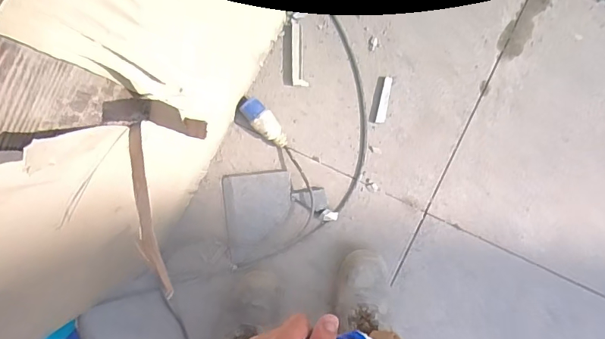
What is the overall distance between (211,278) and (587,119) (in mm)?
861

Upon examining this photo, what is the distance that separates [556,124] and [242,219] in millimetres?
689

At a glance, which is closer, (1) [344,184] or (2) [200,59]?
(2) [200,59]

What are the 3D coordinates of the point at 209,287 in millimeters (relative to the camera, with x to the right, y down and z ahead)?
(-200, 254, 956)

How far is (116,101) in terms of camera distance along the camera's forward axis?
0.413 meters

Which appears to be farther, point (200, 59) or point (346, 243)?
point (346, 243)

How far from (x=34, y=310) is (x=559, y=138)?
0.967 m

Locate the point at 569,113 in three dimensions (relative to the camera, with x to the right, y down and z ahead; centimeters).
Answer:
(55.9, -11.8, 93.1)

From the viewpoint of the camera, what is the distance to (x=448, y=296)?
0.951 meters

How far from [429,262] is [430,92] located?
14.18 inches

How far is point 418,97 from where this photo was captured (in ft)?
3.076

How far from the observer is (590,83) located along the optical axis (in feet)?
3.045

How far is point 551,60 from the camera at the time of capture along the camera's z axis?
0.930m

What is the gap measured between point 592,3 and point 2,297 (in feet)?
3.689

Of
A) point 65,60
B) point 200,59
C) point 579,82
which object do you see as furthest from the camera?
point 579,82

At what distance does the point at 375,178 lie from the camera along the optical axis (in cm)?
93.9

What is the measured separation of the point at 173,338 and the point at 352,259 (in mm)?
427

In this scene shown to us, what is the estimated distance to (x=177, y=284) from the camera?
93.9 centimetres

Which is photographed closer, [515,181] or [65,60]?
[65,60]

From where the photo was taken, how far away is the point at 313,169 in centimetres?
93.8

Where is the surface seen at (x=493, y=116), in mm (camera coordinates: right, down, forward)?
(404, -113, 938)

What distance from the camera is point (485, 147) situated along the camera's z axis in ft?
3.084

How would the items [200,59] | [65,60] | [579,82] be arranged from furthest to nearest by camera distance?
[579,82] > [200,59] > [65,60]
